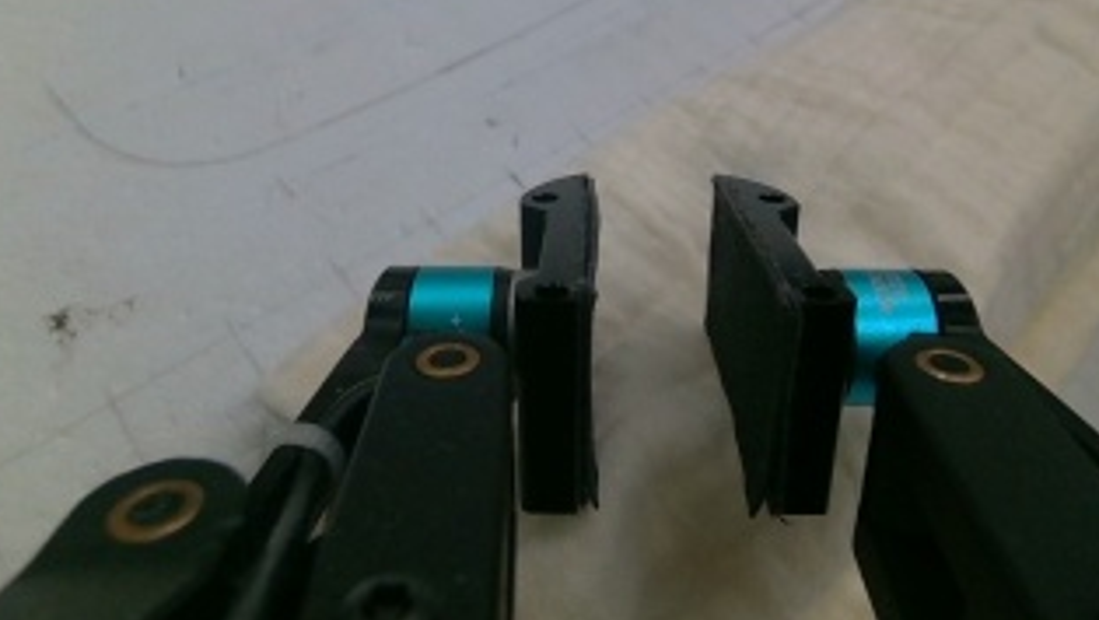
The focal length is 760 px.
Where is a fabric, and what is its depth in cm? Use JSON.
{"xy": [981, 124], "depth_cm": 17.2}
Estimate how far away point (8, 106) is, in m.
0.147
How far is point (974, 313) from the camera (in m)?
0.080
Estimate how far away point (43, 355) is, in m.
0.120
